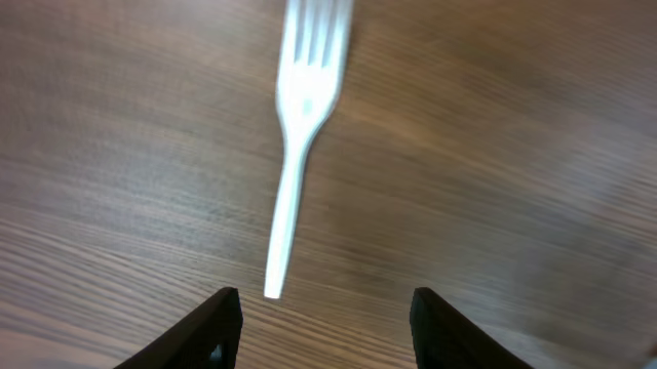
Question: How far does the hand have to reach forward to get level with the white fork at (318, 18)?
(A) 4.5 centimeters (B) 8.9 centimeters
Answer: B

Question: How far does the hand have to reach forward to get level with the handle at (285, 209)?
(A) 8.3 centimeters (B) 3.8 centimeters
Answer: A

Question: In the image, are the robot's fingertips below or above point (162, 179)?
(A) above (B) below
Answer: B

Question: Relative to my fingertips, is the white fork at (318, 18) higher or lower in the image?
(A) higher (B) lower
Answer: A

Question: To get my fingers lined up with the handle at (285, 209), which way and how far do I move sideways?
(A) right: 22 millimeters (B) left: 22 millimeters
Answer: B

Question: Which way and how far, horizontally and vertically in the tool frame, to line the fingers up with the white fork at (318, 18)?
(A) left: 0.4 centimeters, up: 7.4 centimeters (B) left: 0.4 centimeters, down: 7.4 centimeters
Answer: A

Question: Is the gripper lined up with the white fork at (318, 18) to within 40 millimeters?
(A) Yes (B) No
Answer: B

